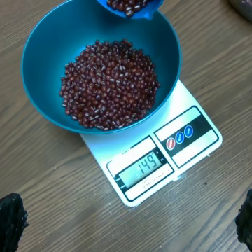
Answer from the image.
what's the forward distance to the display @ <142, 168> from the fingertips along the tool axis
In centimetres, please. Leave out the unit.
16.4
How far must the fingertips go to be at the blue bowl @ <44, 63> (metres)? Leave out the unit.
0.235
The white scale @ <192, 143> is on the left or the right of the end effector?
right
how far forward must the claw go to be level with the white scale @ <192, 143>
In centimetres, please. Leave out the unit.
18.5
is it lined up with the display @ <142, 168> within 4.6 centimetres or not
No.
